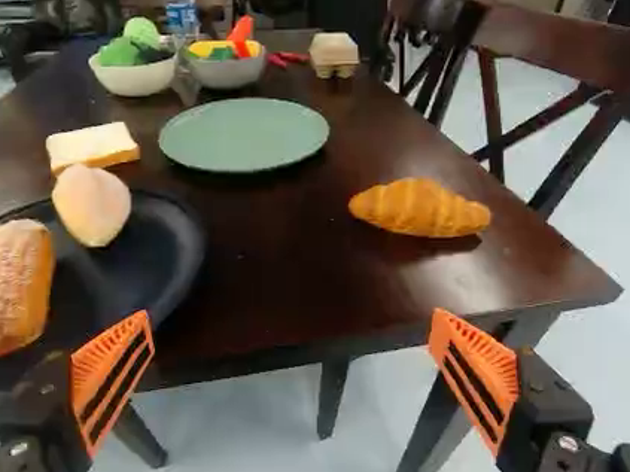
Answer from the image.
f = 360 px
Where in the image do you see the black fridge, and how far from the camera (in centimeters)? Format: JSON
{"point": null, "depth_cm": null}
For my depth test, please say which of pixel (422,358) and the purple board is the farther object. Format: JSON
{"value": null}
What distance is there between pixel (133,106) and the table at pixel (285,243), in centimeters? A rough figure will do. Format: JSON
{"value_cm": 46}
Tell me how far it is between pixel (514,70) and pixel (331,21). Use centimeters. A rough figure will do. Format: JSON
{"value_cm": 180}
